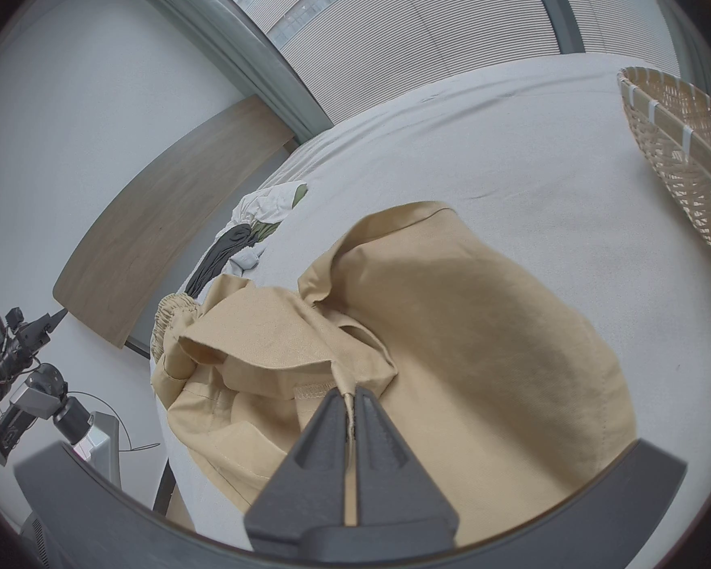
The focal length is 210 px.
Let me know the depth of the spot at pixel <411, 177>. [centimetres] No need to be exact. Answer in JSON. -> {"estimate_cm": 26}
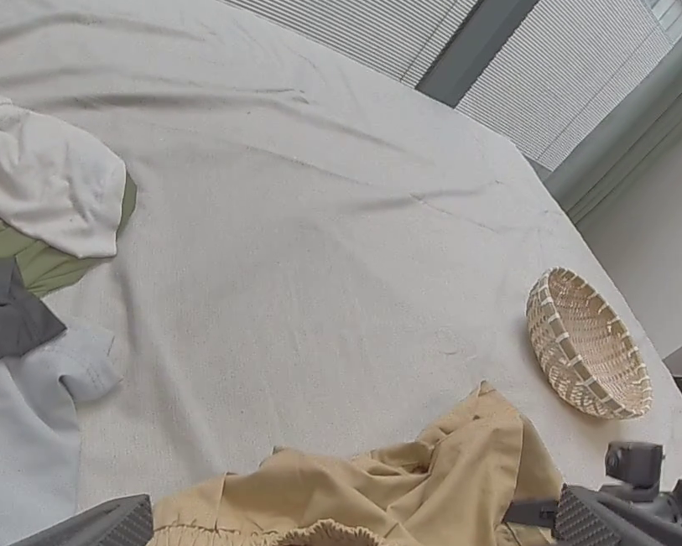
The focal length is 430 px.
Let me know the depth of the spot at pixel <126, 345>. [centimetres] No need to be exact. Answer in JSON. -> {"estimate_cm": 32}
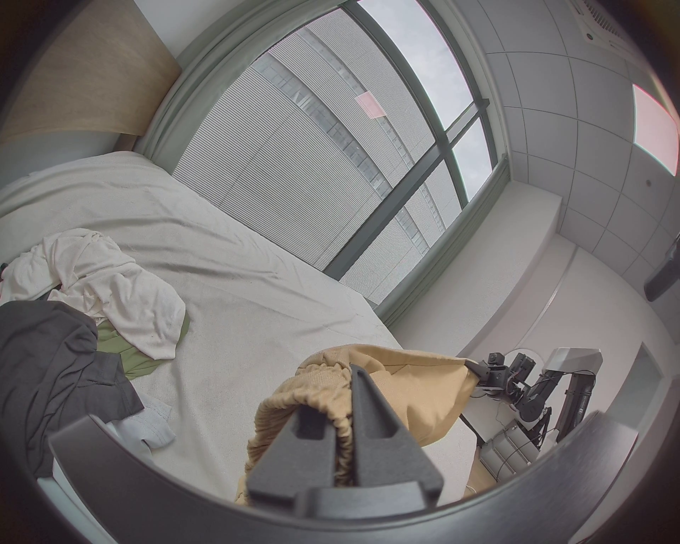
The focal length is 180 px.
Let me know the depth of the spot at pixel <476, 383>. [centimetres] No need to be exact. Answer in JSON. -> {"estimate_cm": 30}
